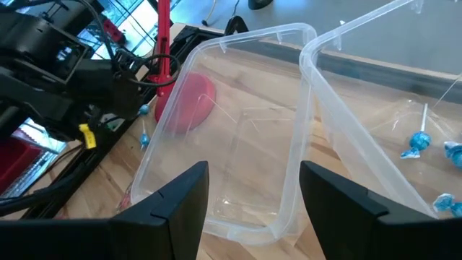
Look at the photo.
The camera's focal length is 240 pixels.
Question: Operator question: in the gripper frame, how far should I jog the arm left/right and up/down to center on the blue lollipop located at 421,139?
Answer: 22.0 centimetres to the right, 5.8 centimetres down

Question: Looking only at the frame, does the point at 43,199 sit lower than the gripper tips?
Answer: yes

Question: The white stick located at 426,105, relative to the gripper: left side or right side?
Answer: right

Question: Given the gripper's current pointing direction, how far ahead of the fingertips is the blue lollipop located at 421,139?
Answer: 17.2 centimetres

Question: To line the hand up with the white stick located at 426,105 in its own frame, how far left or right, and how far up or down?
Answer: 25.0 centimetres to the right, 2.5 centimetres down

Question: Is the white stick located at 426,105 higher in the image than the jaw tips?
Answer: yes

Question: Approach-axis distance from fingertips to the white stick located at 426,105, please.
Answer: 21.5 centimetres

